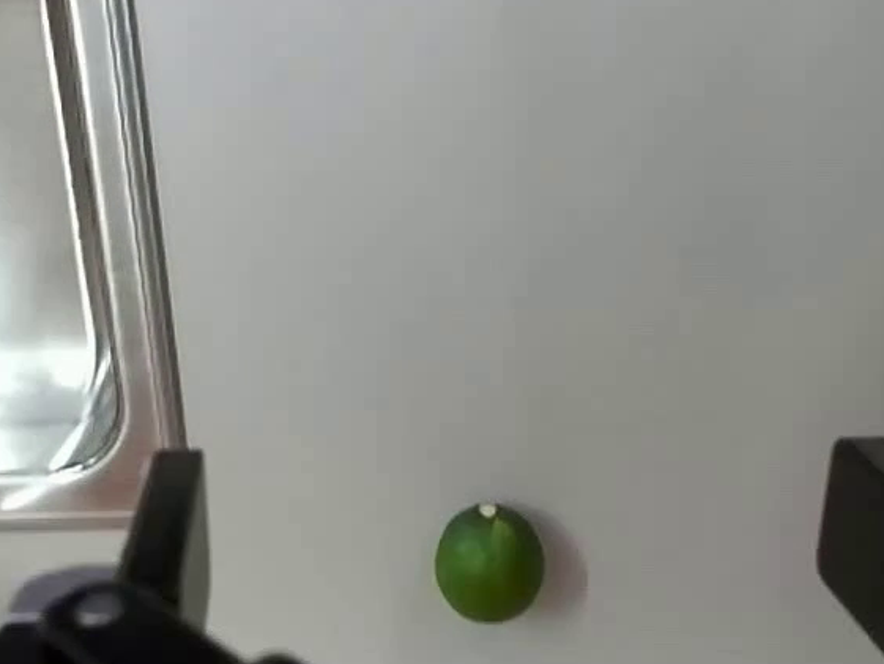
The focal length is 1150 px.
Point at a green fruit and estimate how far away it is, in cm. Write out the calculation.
Location: (492, 563)
Endpoints: (490, 503), (490, 623)
Size in pixels = 623 - 503 = 120 px
Actual size: about 6.4 cm
Distance from the camera = focal length * actual size / size in pixels = 1150 * 6.4 / 120 = 61.3 cm
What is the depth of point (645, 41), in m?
0.54
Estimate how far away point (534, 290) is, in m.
0.59
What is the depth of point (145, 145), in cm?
57.7
